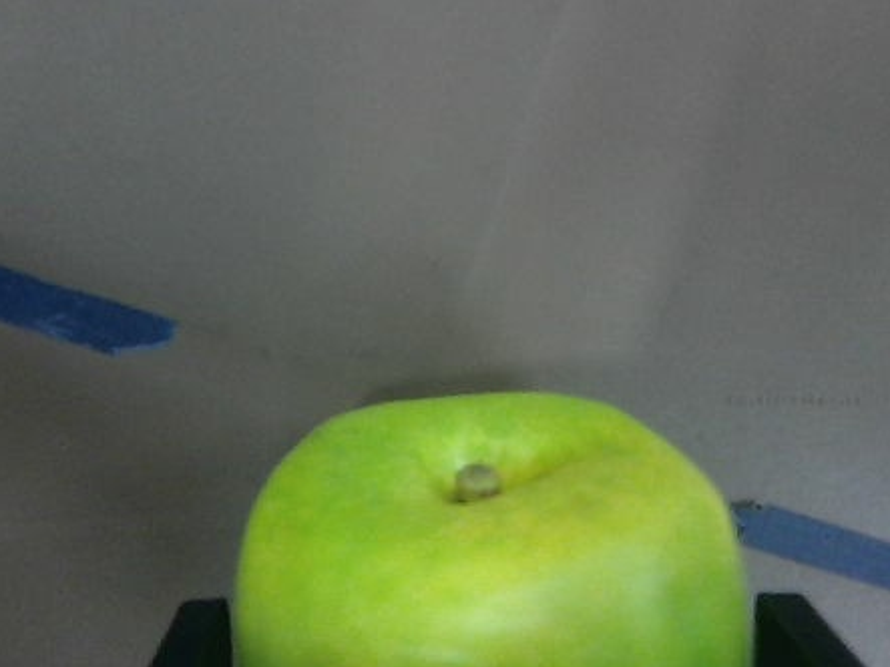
Query: Q: Based on the wrist camera image, which vertical direction must the end effector shift to point directly at the apple?
Result: up
